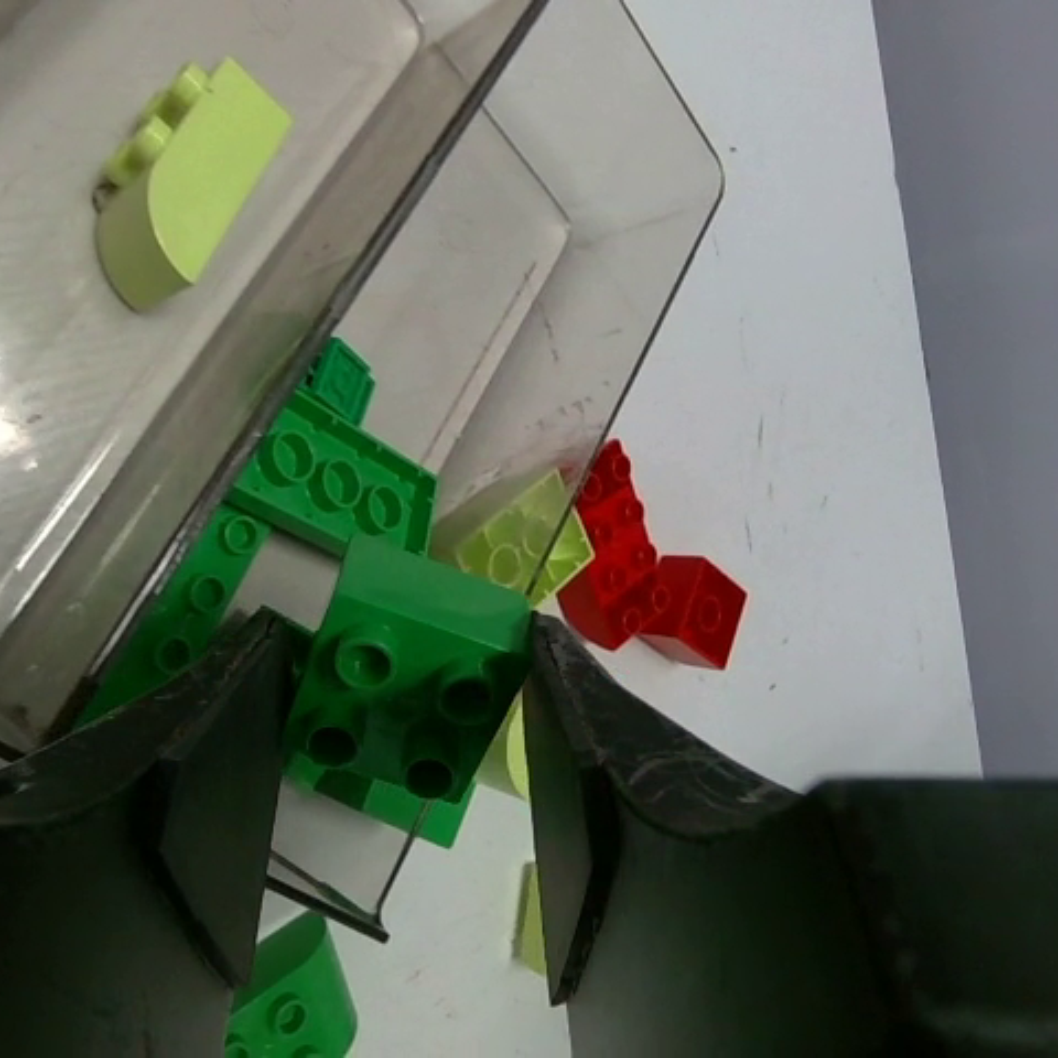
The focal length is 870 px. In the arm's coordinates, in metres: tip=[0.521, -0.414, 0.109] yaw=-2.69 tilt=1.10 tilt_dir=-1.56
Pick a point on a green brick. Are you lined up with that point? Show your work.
Green brick: at (325, 483)
Spot straight below the gripper: (406, 634)
Error right in the picture ~ 0.023 m (measured parallel to the ground, though from here the point appears left of the landing spot)
Error up in the picture ~ 0.034 m
Picture right, in the arm's axes = (cos(yaw), sin(yaw)) = (cos(-2.69), sin(-2.69)) = (-0.900, -0.436)
Picture up, in the arm's axes = (-sin(yaw), cos(yaw)) = (0.436, -0.900)
Move = error right * picture right + error up * picture up = 0.023 * (-0.900, -0.436) + 0.034 * (0.436, -0.900) = (-0.006, -0.041) m
Goal = tip + move = (0.521, -0.414) + (-0.006, -0.041) = (0.515, -0.455) m
Distance to move = sqrt((-0.006)**2 + (-0.041)**2) = 0.041 m
Lined up (within 0.02 m)? 0.041 >= 0.02, so no
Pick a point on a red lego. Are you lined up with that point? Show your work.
Red lego: at (697, 629)
Spot straight below the gripper: (406, 634)
Error right in the picture ~ 0.177 m
Error up in the picture ~ -0.007 m
Picture right, in the arm's axes = (cos(yaw), sin(yaw)) = (cos(-2.69), sin(-2.69)) = (-0.900, -0.436)
Picture up, in the arm's axes = (-sin(yaw), cos(yaw)) = (0.436, -0.900)
Move = error right * picture right + error up * picture up = 0.177 * (-0.900, -0.436) + (-0.007) * (0.436, -0.900) = (-0.162, -0.071) m
Goal = tip + move = (0.521, -0.414) + (-0.162, -0.071) = (0.359, -0.485) m
Distance to move = sqrt((-0.162)**2 + (-0.071)**2) = 0.177 m
Lined up (within 0.02 m)? 0.177 >= 0.02, so no
